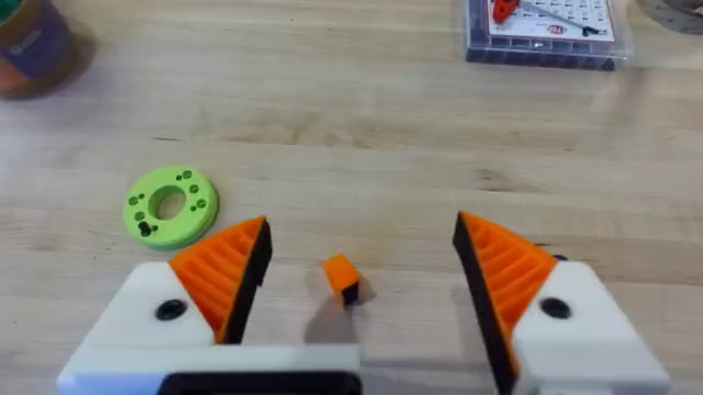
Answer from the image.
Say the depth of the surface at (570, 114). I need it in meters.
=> 0.477 m
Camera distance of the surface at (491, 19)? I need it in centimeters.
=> 48.7 cm
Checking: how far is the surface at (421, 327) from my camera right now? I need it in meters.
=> 0.379 m
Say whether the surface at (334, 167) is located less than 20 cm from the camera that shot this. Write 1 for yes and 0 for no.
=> 0
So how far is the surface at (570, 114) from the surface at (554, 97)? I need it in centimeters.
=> 2.9 cm
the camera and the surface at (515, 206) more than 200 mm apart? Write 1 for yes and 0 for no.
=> 1
